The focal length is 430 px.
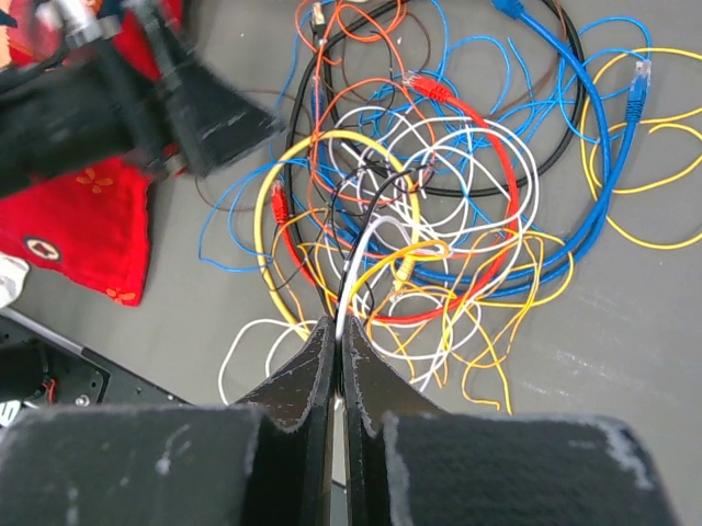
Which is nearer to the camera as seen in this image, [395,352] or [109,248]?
[395,352]

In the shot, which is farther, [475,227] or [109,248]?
[109,248]

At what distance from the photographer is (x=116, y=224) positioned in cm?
43.5

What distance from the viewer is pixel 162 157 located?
266mm

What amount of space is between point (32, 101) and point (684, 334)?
0.451 m

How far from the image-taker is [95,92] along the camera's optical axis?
0.790 feet

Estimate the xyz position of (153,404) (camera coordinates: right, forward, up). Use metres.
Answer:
(-0.205, 0.441, -0.143)

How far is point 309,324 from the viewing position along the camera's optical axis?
0.400 meters

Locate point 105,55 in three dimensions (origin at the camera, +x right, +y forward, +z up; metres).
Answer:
(-0.136, 0.236, 0.118)

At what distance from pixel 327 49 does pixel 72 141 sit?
0.836 ft

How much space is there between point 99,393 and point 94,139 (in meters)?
0.320

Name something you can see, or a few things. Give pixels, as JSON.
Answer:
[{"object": "white cable", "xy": [349, 275]}]

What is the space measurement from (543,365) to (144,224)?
15.73 inches

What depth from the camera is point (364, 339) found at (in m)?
0.117

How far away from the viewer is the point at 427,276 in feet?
1.207

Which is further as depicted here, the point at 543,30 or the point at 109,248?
the point at 109,248

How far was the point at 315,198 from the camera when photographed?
40.7 centimetres

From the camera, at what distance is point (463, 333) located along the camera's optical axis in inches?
14.24
